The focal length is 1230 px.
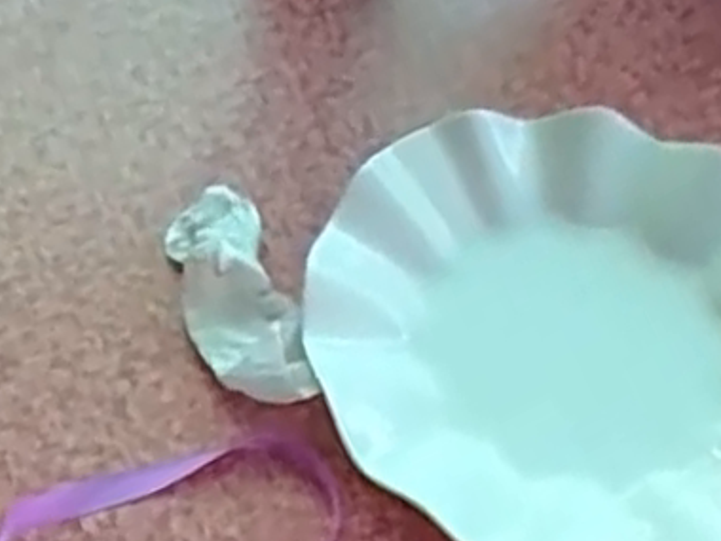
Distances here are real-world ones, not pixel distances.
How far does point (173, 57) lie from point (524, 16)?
15.0 centimetres

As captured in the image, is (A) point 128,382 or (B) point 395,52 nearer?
(A) point 128,382

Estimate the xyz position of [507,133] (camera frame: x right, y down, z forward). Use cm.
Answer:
(5.4, -5.0, 45.9)

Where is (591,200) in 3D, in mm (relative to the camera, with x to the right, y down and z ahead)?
(84, -26, 452)

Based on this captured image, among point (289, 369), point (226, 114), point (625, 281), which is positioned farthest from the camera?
point (226, 114)

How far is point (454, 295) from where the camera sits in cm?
42.7

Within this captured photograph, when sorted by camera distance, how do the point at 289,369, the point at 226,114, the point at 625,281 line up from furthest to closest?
1. the point at 226,114
2. the point at 625,281
3. the point at 289,369

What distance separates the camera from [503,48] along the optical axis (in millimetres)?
517

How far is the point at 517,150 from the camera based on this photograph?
45.7 cm

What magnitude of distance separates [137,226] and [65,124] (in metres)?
0.06

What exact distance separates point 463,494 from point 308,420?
6.1 centimetres

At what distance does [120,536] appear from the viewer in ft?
1.23

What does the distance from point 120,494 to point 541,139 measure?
0.20m

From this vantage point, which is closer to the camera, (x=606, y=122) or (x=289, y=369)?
(x=289, y=369)

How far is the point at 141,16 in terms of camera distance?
1.688ft

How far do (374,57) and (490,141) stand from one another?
78mm

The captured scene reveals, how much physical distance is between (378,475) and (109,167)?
0.17 meters

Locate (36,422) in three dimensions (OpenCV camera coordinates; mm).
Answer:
(-105, 49, 397)

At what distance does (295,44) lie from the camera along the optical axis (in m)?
0.51

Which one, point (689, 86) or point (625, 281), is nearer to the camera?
point (625, 281)

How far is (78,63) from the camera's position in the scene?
494mm

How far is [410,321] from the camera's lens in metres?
0.42

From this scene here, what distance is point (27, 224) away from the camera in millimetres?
445
